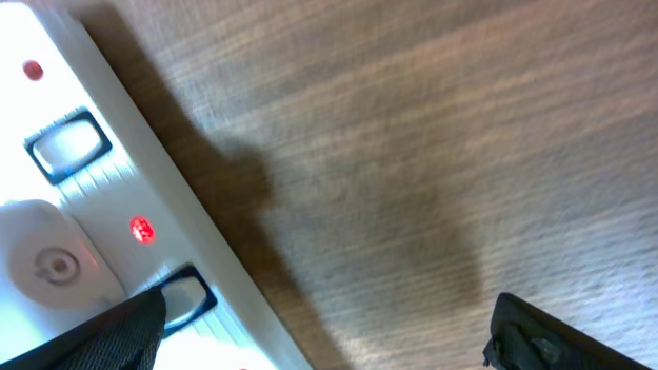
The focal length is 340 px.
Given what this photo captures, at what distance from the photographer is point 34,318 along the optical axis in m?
0.070

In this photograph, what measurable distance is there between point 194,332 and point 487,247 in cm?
9.0

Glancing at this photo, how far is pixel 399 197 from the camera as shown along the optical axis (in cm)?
10.2

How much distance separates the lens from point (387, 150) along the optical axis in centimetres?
10.0

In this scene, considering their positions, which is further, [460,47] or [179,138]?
[179,138]

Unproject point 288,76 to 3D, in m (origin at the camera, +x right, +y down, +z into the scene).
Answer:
(-0.012, -0.032, 0.101)

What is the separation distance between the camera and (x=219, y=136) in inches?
4.30

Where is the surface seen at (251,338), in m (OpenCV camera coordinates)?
(-0.023, 0.046, 0.101)

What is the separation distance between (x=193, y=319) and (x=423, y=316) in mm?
70

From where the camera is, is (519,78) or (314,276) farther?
(314,276)

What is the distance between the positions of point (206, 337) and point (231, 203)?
41mm

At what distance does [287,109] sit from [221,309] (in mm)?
63

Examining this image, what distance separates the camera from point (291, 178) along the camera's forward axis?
108mm

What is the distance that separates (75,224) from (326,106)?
0.249 feet

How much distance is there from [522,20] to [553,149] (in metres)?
0.035

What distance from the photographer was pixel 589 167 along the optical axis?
0.298 ft

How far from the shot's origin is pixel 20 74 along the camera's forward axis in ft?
0.308

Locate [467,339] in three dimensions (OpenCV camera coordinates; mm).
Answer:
(44, 48, 106)

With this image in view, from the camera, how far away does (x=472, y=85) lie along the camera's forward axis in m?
0.092

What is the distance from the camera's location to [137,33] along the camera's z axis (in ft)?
0.353
